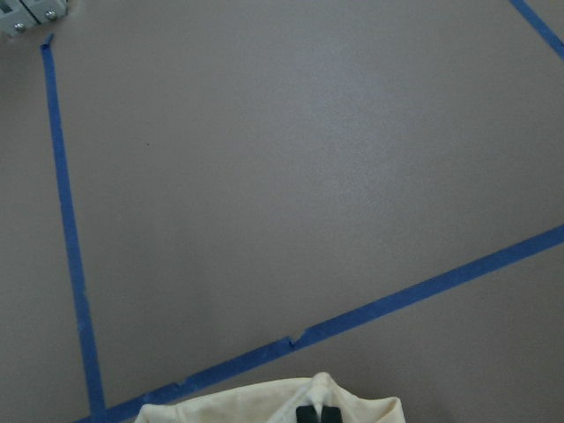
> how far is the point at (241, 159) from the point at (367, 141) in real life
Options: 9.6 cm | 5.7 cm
9.6 cm
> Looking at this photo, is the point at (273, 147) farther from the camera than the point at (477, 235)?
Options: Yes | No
Yes
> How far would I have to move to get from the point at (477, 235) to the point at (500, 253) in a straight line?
1.7 cm
